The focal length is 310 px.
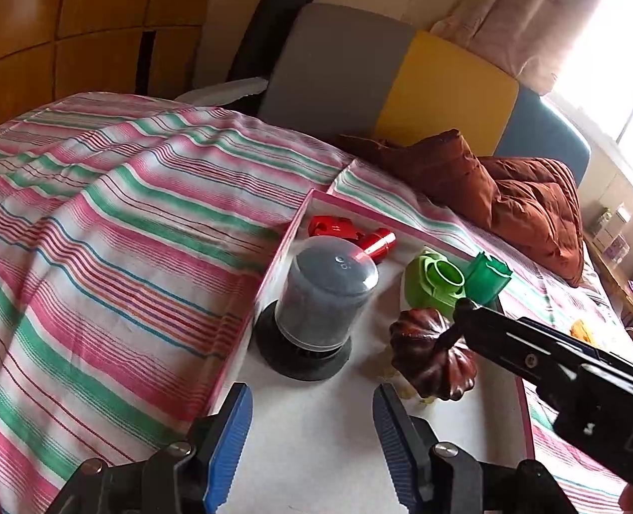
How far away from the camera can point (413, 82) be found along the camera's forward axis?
816mm

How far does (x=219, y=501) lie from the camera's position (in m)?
0.061

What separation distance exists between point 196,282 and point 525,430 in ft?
0.803

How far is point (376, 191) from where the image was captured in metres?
0.385

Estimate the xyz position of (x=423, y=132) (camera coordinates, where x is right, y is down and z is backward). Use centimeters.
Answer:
(33.2, -40.4, -87.5)

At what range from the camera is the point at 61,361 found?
0.122 meters

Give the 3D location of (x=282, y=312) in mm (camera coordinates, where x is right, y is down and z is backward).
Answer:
(-17, 28, -153)

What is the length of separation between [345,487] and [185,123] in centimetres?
47.5

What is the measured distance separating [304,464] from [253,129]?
1.454ft

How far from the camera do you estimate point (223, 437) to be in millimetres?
76

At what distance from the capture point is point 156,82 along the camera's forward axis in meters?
0.971

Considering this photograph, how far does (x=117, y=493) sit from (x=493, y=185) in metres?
0.546

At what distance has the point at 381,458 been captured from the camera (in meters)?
0.136

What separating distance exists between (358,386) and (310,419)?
0.037 m

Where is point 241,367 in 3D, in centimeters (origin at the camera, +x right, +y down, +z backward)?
(-4.1, 5.9, -15.6)

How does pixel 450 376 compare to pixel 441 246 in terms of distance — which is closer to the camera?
pixel 450 376

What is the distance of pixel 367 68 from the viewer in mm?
832

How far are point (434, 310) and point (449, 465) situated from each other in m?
0.128

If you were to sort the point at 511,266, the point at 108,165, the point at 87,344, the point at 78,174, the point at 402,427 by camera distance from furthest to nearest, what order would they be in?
1. the point at 511,266
2. the point at 108,165
3. the point at 78,174
4. the point at 87,344
5. the point at 402,427

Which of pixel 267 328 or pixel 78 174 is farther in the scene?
pixel 78 174

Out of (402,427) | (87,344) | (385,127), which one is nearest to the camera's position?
(402,427)

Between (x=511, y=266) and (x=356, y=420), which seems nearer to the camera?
(x=356, y=420)

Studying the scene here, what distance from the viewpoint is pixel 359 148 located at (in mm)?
466
